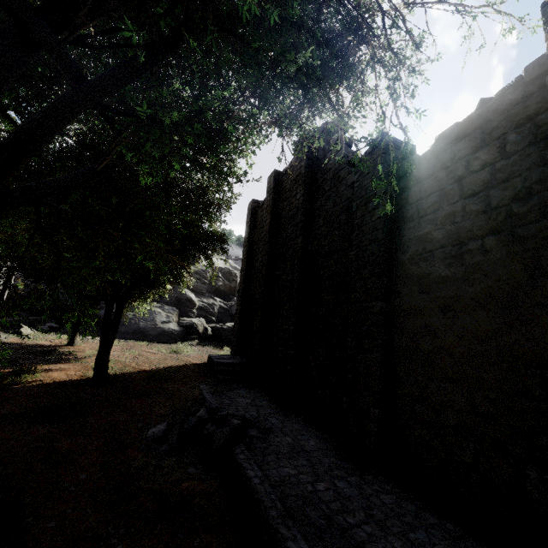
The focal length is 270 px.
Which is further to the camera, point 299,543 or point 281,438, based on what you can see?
point 281,438

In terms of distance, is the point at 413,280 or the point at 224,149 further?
the point at 413,280

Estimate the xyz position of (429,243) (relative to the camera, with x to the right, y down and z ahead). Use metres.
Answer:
(3.66, -0.72, 6.46)

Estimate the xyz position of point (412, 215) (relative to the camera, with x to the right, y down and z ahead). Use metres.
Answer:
(3.58, -1.52, 7.10)

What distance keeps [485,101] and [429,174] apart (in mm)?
1659

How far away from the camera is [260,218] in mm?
20250

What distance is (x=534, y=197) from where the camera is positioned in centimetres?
465

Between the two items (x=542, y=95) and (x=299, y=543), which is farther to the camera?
(x=542, y=95)

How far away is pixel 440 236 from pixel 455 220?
1.44 feet

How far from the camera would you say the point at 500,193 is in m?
5.17

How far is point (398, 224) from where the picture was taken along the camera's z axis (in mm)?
7508

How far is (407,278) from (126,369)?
13.7 metres

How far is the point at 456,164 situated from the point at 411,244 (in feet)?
6.50

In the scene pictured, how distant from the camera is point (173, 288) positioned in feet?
100

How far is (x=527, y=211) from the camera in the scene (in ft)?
15.5

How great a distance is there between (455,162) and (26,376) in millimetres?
15922

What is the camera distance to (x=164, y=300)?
29312 millimetres

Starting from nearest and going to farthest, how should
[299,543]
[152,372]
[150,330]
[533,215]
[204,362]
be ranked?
1. [299,543]
2. [533,215]
3. [152,372]
4. [204,362]
5. [150,330]

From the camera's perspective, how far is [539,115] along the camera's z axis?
477 cm

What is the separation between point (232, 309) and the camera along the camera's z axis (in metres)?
33.6

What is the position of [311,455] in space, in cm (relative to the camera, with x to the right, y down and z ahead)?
(96, 466, 705)

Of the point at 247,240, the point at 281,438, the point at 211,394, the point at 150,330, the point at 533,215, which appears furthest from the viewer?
the point at 150,330

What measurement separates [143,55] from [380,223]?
6.61 metres
